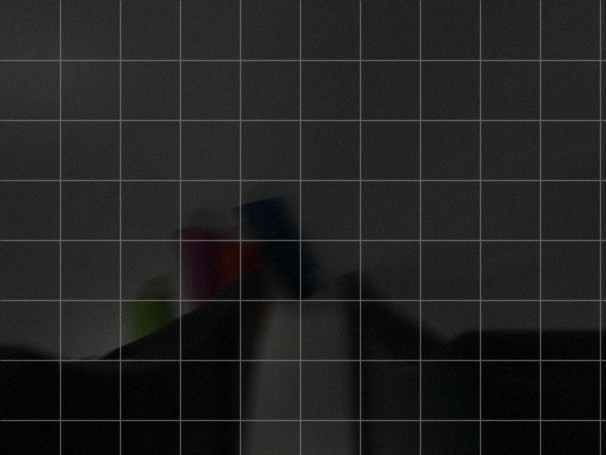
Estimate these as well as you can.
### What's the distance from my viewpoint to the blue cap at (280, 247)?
Roughly 151mm.

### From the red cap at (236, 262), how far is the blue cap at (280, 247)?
Roughly 17mm.

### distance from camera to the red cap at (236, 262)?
Roughly 152mm.

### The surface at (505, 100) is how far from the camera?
Roughly 140mm.

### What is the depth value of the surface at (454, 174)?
Roughly 148mm.

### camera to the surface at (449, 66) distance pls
Roughly 139mm.

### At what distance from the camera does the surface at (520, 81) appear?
Roughly 138mm.

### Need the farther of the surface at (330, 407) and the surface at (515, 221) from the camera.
The surface at (330, 407).

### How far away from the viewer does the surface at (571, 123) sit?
Roughly 141mm.

